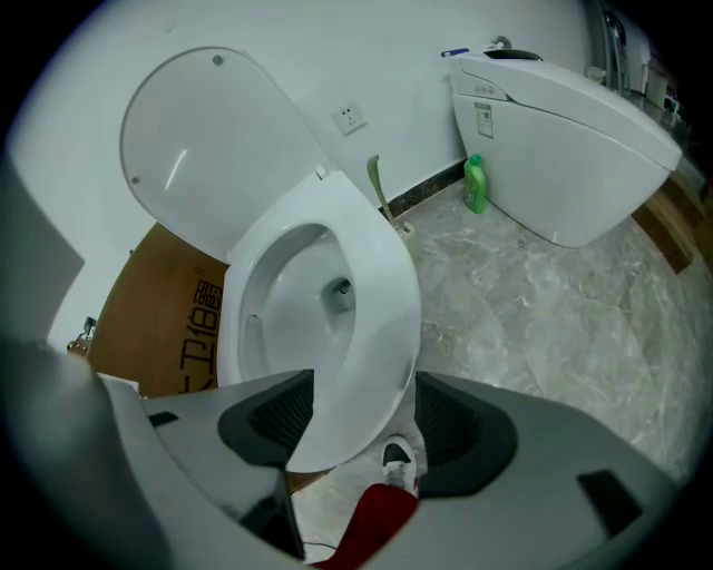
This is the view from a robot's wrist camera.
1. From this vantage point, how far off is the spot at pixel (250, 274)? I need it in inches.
Roughly 11.7 inches from the viewpoint.
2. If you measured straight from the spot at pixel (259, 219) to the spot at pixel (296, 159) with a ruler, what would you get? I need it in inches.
I get 5.8 inches.
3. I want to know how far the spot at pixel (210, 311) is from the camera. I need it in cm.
That's 34.9 centimeters.
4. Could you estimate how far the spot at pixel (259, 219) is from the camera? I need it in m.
Around 0.315 meters.
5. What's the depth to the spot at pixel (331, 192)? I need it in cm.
It's about 25.2 centimeters away.
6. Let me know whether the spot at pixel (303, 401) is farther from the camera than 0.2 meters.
No.
